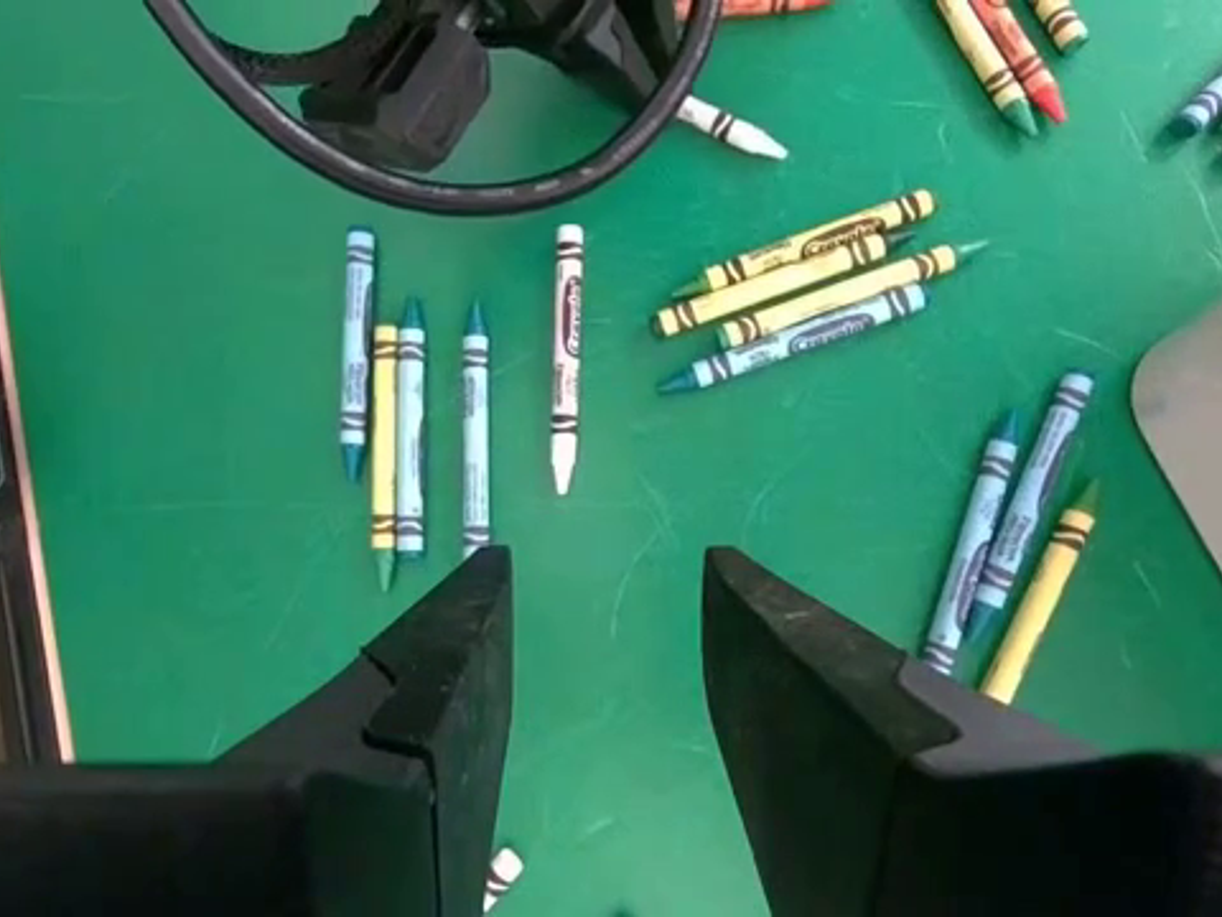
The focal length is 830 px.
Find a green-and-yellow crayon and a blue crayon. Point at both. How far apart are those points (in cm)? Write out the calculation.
Green-and-yellow crayon: pixel (910, 207), depth ≈ 27.0 cm
Blue crayon: pixel (1011, 543), depth ≈ 25.1 cm
Gap across the image ≈ 11.0 cm
Depth gap = 27.0 − 25.1 = 1.9 cm
Distance = √(gap across the image² + depth gap²) = √(11.0² + 1.9²) = 11.2 cm
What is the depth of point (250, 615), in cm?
28.8
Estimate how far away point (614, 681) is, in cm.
26.6
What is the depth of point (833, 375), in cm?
27.1
